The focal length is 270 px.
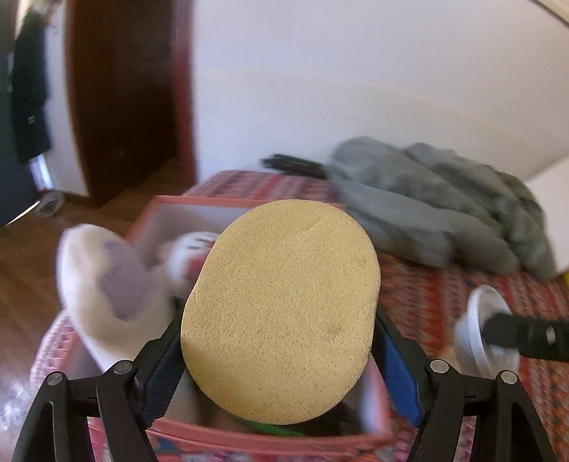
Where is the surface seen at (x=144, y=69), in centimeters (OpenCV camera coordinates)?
(-88.6, -107.9, 125.1)

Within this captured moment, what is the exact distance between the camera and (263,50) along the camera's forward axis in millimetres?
640

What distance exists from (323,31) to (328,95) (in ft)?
0.65

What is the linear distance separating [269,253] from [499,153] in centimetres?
87.7

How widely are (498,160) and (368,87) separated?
0.47 meters

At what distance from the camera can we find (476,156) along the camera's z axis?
62.5 cm

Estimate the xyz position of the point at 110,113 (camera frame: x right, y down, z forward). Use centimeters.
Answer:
(-101.4, -73.9, 117.9)

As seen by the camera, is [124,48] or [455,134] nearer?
[455,134]

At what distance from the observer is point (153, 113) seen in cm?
149.3

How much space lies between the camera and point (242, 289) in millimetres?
84

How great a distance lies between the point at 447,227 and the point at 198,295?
0.47 m

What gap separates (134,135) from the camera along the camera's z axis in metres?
1.42

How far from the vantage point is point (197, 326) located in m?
0.08

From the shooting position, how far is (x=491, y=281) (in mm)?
458

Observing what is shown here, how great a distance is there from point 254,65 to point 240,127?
214 millimetres

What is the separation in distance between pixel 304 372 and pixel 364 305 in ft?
0.10

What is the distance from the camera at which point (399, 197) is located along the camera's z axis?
509 millimetres

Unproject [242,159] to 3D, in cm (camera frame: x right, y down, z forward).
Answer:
(-14.3, -27.8, 88.3)

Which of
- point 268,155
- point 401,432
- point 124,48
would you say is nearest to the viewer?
point 401,432

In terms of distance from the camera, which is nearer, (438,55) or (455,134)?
(438,55)

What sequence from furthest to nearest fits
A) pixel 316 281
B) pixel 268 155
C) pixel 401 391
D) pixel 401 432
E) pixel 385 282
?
1. pixel 268 155
2. pixel 385 282
3. pixel 401 432
4. pixel 316 281
5. pixel 401 391

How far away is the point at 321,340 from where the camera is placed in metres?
0.08

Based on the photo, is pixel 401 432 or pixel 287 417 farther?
pixel 401 432
